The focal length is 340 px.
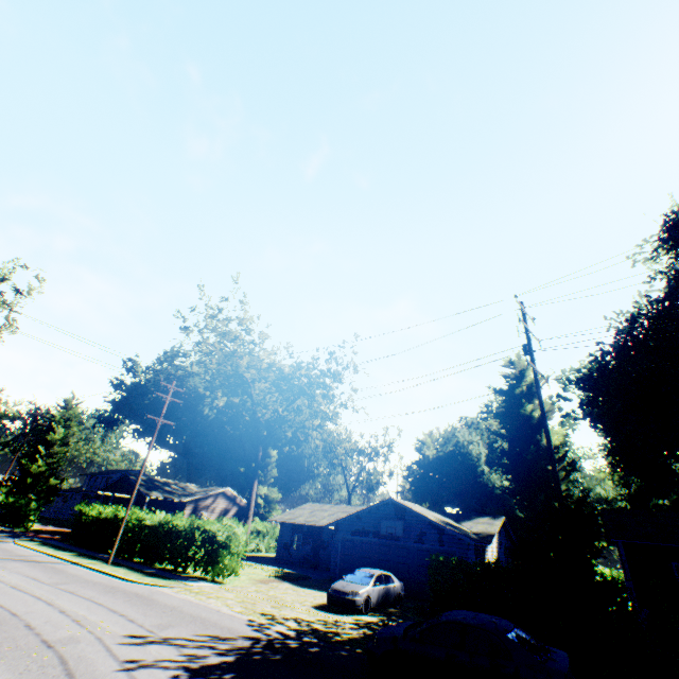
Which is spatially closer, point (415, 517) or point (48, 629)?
point (48, 629)

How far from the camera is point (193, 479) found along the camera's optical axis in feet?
239

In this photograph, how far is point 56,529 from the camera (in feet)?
131

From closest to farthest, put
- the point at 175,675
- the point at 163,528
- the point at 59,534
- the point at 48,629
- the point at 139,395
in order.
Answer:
the point at 175,675, the point at 48,629, the point at 163,528, the point at 59,534, the point at 139,395

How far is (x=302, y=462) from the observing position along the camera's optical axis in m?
72.4

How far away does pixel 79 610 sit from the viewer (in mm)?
11648

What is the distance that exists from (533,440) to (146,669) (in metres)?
40.3

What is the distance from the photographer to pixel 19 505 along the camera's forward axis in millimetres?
35938

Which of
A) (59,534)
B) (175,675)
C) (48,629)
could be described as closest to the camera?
(175,675)

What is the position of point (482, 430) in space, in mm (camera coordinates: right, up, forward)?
(24339, -15472, 57906)

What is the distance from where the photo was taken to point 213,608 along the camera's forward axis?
1376 centimetres

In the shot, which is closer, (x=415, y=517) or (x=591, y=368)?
(x=415, y=517)

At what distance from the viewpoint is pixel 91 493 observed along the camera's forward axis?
63844 mm

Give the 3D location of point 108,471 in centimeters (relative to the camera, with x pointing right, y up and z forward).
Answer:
(-4923, -2818, 7244)

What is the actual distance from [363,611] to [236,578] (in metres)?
9.73

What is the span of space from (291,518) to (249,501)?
4.88 meters

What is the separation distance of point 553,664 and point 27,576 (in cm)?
2109

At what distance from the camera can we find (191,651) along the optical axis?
9242 millimetres

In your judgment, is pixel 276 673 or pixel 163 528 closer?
pixel 276 673

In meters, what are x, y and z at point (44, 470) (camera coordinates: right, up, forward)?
(-44.03, -19.53, 50.59)

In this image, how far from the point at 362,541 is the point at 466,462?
107 feet

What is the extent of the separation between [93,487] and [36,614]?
73.4 metres

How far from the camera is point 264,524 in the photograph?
1625 inches
